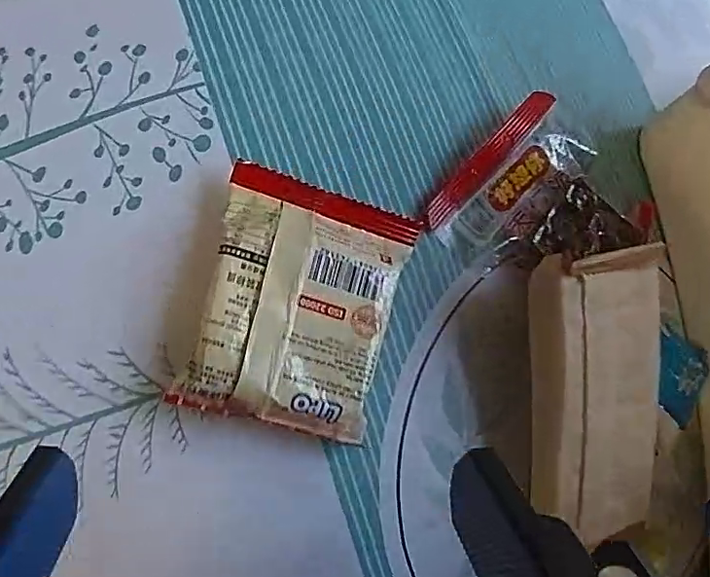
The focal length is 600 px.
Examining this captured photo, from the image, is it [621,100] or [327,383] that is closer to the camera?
[327,383]

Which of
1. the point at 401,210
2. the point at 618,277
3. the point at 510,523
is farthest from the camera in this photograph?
the point at 401,210

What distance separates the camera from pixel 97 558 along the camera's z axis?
0.174 meters

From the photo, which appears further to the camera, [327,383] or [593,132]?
[593,132]

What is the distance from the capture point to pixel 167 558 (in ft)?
0.597

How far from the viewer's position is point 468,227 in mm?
235

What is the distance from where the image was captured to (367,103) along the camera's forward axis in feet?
0.765

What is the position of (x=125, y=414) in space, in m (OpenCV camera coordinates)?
(-0.075, 0.042, 0.186)

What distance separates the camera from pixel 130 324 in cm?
19.1

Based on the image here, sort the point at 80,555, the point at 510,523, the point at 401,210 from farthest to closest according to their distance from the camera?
the point at 401,210
the point at 80,555
the point at 510,523

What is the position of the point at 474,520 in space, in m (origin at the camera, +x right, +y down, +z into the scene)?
(0.024, 0.044, 0.109)

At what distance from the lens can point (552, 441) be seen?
210mm

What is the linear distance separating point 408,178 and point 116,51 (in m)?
0.124

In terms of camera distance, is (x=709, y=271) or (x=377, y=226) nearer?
(x=377, y=226)

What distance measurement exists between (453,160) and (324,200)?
6.7 centimetres

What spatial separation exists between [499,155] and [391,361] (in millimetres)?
93

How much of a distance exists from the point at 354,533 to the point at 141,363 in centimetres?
9.7

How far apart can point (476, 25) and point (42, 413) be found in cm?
24.6

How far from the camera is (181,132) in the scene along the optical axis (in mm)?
207

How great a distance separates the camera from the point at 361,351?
0.199 m

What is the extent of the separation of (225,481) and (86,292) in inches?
3.16

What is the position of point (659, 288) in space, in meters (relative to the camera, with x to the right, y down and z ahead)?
(0.152, -0.001, 0.269)

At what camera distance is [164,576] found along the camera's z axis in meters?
0.180
